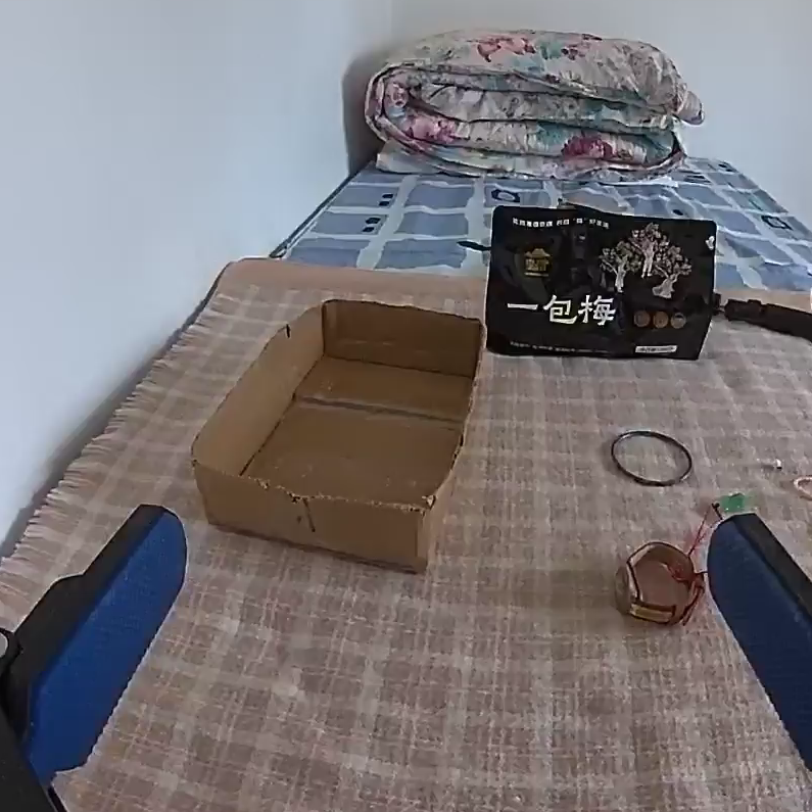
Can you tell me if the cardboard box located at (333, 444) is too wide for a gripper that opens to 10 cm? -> Yes.
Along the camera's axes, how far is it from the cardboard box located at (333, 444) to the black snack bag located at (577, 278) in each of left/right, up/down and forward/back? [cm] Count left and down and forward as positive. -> [-22.4, -14.6, +11.8]
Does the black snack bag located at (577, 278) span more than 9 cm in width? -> Yes.
